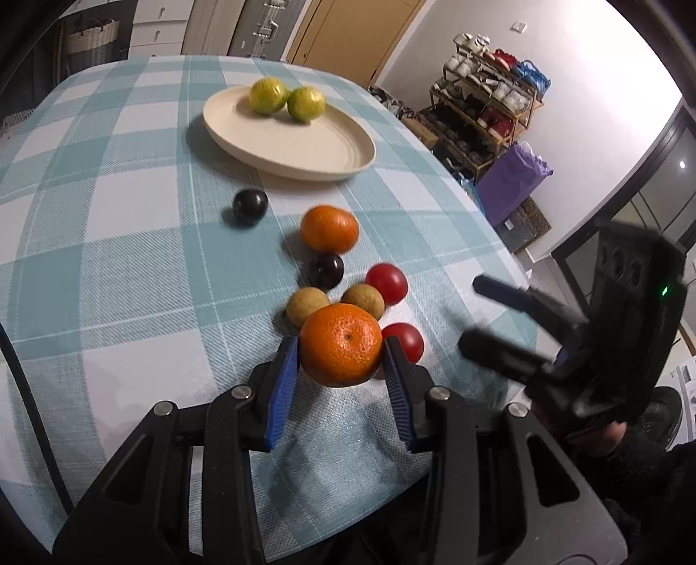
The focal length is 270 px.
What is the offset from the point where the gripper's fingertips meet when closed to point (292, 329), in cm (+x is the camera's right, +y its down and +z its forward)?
(-2.9, 0.0, 2.7)

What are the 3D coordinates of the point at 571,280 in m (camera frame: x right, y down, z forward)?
(1.954, 0.069, 1.644)

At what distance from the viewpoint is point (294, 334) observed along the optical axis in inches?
6.14

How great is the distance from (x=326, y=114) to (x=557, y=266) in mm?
2354

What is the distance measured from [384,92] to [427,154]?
232.9 centimetres

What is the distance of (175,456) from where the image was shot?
0.172 feet

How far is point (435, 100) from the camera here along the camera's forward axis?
1672 mm

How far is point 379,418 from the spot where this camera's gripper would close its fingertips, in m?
0.06

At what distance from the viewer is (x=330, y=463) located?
0.391 feet

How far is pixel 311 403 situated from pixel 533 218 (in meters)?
1.75

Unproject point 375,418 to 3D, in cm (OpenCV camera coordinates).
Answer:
(2.1, 8.9, 14.5)

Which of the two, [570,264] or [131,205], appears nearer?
[131,205]

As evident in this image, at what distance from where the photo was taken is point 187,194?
17.6 centimetres

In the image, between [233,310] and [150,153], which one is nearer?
[233,310]

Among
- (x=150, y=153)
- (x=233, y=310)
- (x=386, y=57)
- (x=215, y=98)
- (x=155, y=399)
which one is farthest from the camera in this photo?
(x=386, y=57)

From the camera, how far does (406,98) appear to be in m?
2.03

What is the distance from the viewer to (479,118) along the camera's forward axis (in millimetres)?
1294

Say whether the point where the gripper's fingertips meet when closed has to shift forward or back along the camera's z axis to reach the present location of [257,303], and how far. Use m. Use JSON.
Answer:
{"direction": "forward", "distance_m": 0.026}

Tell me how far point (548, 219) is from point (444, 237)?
5.214 ft

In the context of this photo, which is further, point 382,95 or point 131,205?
point 382,95

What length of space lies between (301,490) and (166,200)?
21.0cm

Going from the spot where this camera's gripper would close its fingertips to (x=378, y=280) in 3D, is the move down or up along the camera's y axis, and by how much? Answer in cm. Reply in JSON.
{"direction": "up", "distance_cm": 2.9}

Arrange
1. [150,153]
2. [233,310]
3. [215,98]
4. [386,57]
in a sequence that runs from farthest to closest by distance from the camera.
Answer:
[386,57], [215,98], [150,153], [233,310]

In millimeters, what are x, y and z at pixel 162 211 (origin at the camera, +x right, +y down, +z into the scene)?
(-129, -44, 158)

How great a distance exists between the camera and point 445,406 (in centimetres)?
7.1

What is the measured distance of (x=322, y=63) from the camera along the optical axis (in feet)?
6.02

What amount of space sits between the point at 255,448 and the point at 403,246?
21.4 cm
